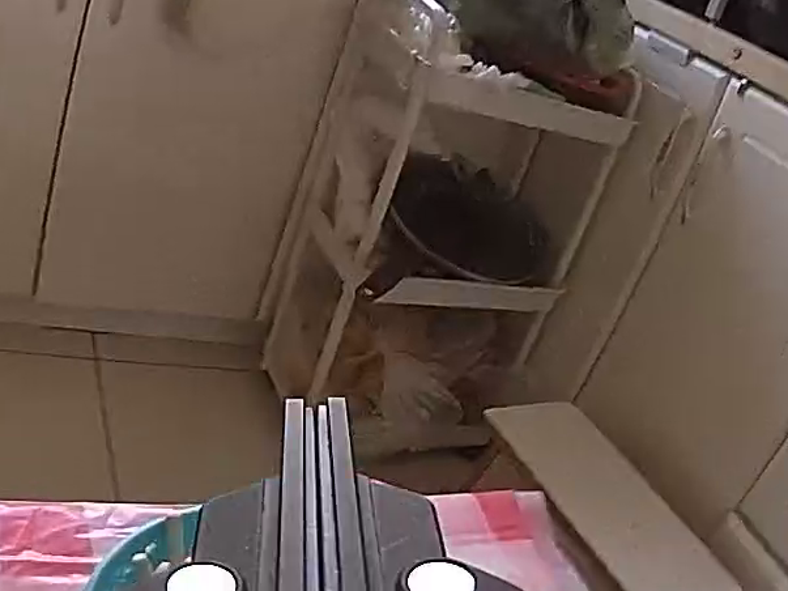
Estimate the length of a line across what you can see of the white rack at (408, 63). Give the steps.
Actual size ~ 41.8 cm
Edge pixels: (310, 179), (571, 261)
Size in pixels = sqrt((571 - 310)**2 + (261 - 179)**2) = 274 px
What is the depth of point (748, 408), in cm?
84.4
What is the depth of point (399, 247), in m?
1.09
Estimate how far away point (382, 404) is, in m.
1.14
